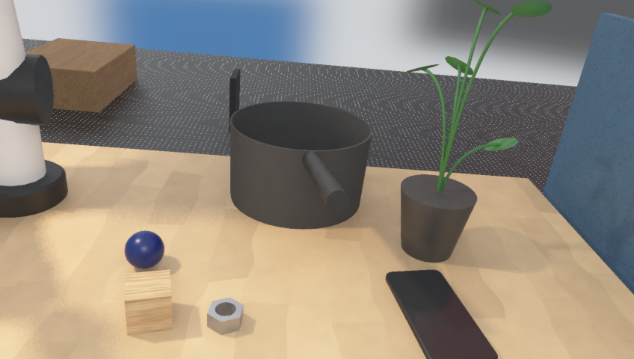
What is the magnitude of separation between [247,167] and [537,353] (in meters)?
0.397

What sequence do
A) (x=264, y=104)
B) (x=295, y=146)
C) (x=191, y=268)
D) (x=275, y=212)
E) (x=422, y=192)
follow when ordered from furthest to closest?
(x=295, y=146)
(x=264, y=104)
(x=275, y=212)
(x=422, y=192)
(x=191, y=268)

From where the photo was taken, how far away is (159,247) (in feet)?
1.850

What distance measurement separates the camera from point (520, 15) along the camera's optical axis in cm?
49.1

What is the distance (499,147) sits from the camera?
0.616 metres

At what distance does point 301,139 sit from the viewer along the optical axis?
2.729 ft

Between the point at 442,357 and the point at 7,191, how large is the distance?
54.6cm

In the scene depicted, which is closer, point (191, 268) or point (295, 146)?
point (191, 268)

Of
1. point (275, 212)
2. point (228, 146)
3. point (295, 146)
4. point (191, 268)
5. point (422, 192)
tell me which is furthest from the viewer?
point (228, 146)

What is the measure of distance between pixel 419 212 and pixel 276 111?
0.306 metres

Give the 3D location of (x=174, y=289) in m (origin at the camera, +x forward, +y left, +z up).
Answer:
(0.549, 0.153, -0.118)

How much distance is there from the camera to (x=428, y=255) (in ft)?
2.079

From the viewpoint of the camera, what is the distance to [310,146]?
2.741 feet

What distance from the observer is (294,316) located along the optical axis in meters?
0.528

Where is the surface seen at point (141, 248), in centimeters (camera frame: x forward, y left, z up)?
(55.2, 19.0, -7.5)

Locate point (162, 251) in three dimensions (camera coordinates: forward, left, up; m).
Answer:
(0.569, 0.172, -0.080)

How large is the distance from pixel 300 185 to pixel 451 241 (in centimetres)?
19.9

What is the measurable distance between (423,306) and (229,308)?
206 mm

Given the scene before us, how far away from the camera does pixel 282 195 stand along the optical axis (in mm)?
660

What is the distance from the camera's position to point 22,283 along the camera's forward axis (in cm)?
53.5

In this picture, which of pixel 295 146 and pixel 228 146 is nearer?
pixel 295 146

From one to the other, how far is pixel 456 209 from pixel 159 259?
34.3 centimetres

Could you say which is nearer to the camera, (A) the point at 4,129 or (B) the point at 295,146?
(A) the point at 4,129
